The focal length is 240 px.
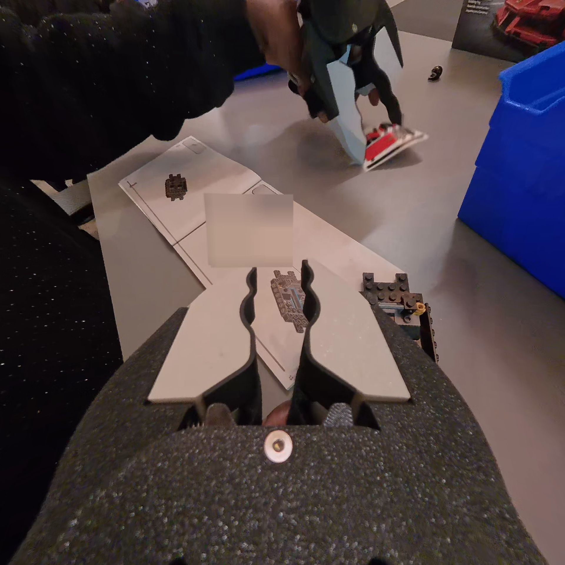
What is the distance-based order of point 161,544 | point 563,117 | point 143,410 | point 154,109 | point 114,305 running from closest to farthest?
1. point 161,544
2. point 143,410
3. point 563,117
4. point 114,305
5. point 154,109

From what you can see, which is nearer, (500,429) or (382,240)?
(500,429)

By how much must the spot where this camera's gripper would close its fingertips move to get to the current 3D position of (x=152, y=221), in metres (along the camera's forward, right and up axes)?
(0.142, -0.155, 0.064)

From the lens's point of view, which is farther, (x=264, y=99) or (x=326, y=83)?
(x=264, y=99)

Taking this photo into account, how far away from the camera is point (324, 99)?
220 millimetres

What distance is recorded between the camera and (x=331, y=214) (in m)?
0.237

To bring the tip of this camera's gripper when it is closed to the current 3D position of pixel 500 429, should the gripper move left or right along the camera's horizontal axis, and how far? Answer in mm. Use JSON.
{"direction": "right", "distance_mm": 125}

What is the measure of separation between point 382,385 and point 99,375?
25.7cm

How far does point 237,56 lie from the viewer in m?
0.254

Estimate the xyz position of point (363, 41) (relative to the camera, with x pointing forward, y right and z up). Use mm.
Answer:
(227, 77, 230)

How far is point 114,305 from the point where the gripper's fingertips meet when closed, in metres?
0.193

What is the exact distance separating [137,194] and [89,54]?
13.8 centimetres

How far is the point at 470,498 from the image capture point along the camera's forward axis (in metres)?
0.045

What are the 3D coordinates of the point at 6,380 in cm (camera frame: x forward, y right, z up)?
(16.3, -18.9, -6.7)

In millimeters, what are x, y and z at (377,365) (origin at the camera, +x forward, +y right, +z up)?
(71, 28, -25)

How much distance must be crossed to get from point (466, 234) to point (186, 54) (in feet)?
1.040

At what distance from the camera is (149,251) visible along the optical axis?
264mm

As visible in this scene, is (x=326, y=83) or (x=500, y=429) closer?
(x=500, y=429)

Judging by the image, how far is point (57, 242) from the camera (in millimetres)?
235

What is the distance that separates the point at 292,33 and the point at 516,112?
0.214 m

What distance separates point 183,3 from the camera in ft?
0.725

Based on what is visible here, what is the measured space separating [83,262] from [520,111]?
1.203 feet

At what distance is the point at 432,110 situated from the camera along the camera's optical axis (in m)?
0.283

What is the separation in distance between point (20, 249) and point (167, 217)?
129 mm

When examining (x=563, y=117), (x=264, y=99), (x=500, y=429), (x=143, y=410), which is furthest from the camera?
(x=264, y=99)

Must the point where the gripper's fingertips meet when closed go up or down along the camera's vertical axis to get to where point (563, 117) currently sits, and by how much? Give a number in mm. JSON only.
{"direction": "up", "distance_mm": 67}

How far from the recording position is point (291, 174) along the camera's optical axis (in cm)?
27.9
